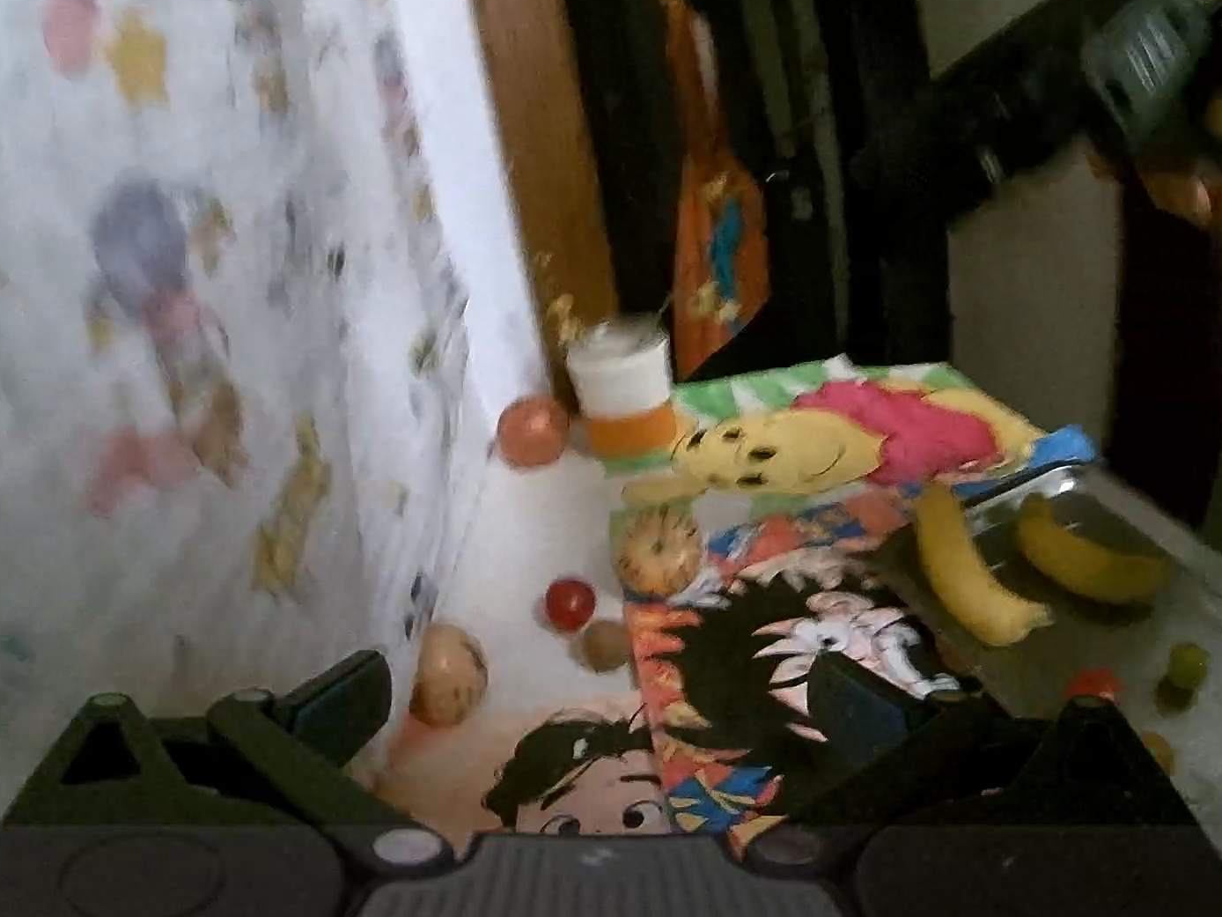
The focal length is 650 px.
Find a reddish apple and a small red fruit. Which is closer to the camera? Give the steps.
Reddish apple: pixel (534, 432), depth ≈ 56.0 cm
Small red fruit: pixel (569, 604), depth ≈ 37.0 cm
Compare the depths: 37.0 < 56.0
Answer: small red fruit
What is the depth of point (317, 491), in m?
0.215
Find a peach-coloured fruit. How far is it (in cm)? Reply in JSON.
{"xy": [448, 671], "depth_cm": 30.7}
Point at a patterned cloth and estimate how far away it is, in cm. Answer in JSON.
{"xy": [153, 284], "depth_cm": 12.8}
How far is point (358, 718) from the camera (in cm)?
11.6
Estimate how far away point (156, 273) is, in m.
0.130
